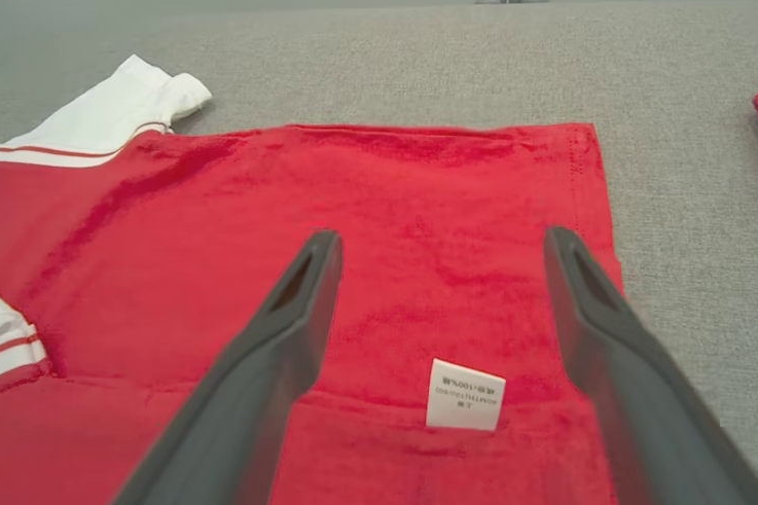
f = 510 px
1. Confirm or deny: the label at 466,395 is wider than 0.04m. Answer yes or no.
no
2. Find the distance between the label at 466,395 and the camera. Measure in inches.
about 7.0in
